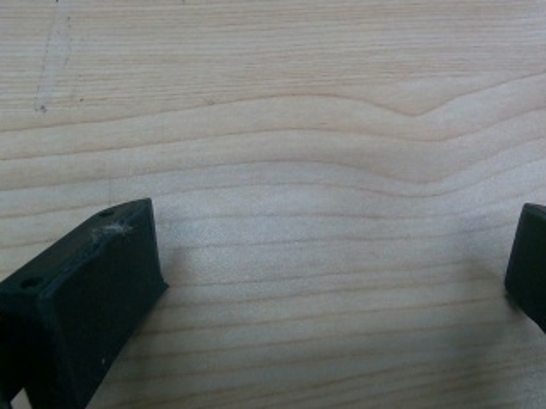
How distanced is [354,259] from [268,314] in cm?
2.7

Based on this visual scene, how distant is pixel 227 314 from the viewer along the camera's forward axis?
0.096 metres

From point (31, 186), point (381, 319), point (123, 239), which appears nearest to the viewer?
point (123, 239)

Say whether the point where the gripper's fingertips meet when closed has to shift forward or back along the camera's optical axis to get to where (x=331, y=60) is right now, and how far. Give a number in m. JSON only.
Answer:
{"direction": "forward", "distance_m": 0.018}

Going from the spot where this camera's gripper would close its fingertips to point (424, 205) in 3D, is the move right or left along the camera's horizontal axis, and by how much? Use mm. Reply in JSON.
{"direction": "right", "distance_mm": 26}

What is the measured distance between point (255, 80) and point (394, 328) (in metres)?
0.090

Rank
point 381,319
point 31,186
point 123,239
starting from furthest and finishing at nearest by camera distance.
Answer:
1. point 31,186
2. point 381,319
3. point 123,239

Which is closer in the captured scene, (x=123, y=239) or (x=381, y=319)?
(x=123, y=239)

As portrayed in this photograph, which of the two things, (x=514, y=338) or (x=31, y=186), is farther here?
(x=31, y=186)

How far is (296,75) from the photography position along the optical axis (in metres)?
0.128

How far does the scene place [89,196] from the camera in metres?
0.113

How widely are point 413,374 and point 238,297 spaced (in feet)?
0.155

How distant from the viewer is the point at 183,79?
131mm

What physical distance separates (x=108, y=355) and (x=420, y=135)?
10.2 centimetres

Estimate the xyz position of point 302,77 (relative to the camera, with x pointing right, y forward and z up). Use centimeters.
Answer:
(1.1, 12.8, 4.4)

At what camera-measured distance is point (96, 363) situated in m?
0.063

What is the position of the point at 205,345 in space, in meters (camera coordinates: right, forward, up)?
(-0.017, 0.093, -0.035)

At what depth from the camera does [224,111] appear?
0.123m

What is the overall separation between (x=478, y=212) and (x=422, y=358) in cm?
4.5

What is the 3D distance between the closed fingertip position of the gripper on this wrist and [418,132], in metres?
0.043

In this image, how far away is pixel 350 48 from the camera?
0.435 ft

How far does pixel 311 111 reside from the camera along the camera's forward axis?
121mm

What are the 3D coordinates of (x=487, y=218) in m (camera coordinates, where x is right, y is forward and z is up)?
(0.061, 0.102, -0.004)

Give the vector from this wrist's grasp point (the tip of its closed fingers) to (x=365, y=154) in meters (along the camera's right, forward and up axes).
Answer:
(0.011, 0.001, 0.023)

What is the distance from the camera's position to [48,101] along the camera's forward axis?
0.425ft

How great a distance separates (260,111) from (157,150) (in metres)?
0.035
